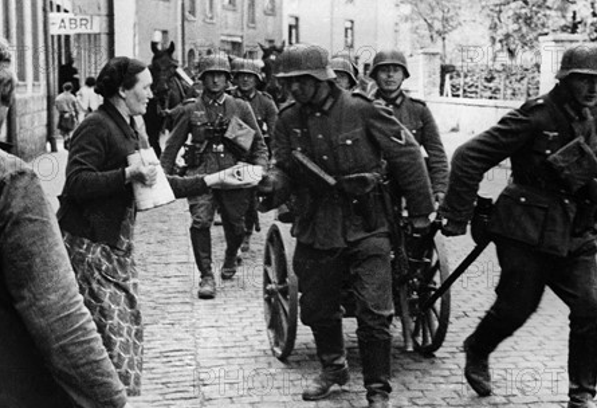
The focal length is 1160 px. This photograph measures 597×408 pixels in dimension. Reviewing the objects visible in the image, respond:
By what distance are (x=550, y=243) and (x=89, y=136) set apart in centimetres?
237

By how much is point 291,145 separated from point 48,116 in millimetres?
17245

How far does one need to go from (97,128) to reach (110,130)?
60 mm

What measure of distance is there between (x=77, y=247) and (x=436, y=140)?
4.46 meters

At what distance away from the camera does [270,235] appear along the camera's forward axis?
25.4 feet

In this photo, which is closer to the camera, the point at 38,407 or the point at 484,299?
the point at 38,407

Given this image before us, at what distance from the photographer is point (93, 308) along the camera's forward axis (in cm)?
503

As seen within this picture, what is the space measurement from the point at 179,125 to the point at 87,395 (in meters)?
7.02

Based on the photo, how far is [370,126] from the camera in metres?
6.28

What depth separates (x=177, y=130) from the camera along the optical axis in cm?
986

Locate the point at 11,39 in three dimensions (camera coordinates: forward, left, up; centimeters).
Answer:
(1935, 475, 272)

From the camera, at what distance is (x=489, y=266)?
38.1 feet

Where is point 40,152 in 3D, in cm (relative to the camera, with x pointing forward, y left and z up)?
(2185, 482, 97)

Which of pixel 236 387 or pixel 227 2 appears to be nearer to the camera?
pixel 236 387

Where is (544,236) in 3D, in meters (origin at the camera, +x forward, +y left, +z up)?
(5.88, -1.25, -0.17)

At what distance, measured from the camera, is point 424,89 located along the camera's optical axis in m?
32.5

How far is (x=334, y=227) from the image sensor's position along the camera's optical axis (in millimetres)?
6239

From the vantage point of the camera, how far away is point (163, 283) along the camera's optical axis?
10009mm

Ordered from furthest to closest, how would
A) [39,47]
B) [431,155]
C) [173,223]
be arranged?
[39,47] → [173,223] → [431,155]

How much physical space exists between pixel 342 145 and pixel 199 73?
4454 millimetres

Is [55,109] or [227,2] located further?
[227,2]

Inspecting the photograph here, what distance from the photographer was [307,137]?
21.1 ft

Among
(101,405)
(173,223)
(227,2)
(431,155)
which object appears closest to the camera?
(101,405)
